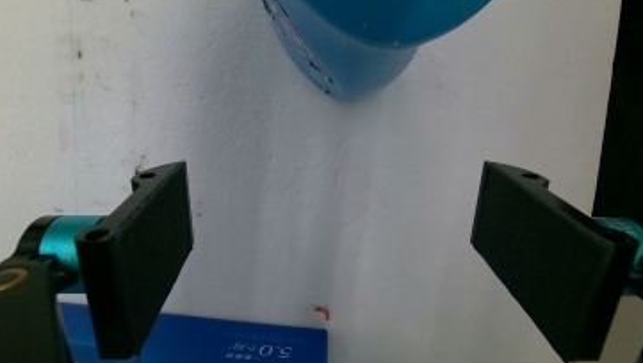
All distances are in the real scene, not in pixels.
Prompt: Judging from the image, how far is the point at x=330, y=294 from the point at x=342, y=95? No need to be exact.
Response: 116 millimetres

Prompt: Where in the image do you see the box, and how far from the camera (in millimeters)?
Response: x=225, y=354, 198 millimetres

